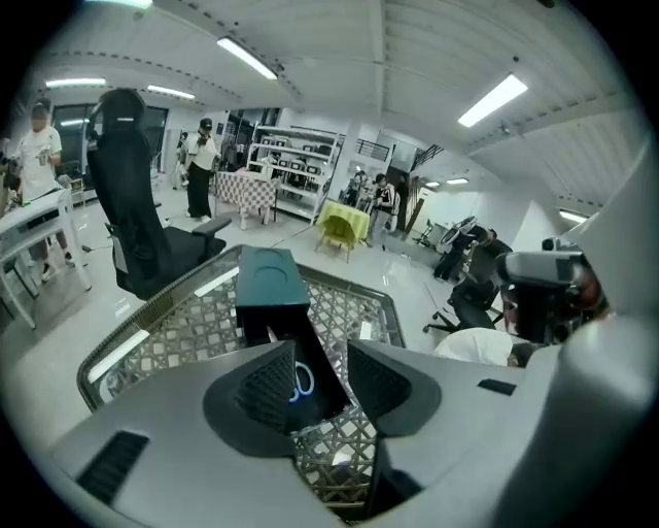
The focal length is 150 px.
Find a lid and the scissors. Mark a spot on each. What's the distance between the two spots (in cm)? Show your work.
Lid: pixel (271, 275), depth ≈ 35.8 cm
Scissors: pixel (302, 382), depth ≈ 24.6 cm
Gap across the image ≈ 20.9 cm
Depth gap = 35.8 − 24.6 = 11.2 cm
Distance = √(gap across the image² + depth gap²) = √(20.9² + 11.2²) = 23.7 cm
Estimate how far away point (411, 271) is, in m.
2.696
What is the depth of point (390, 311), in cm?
48.2
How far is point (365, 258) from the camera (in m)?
2.594
